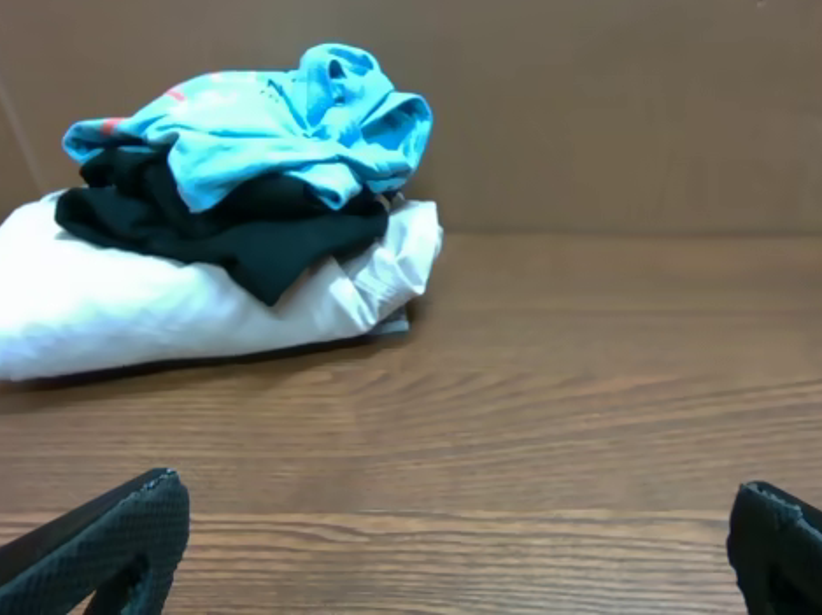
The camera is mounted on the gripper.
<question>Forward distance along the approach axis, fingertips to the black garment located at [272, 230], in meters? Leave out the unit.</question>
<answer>0.279</answer>
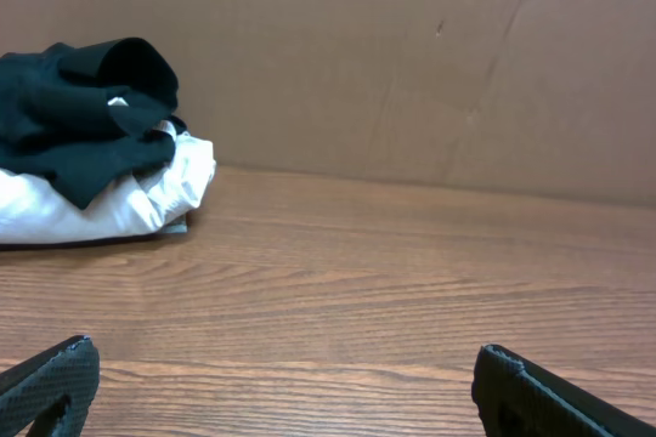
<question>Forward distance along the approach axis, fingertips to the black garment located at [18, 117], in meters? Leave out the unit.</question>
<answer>0.269</answer>
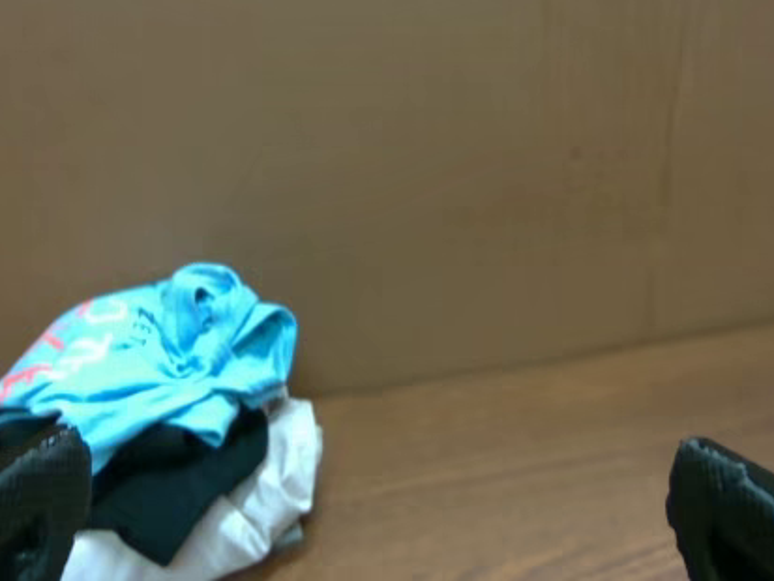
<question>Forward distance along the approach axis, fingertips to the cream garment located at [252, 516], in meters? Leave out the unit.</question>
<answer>0.237</answer>
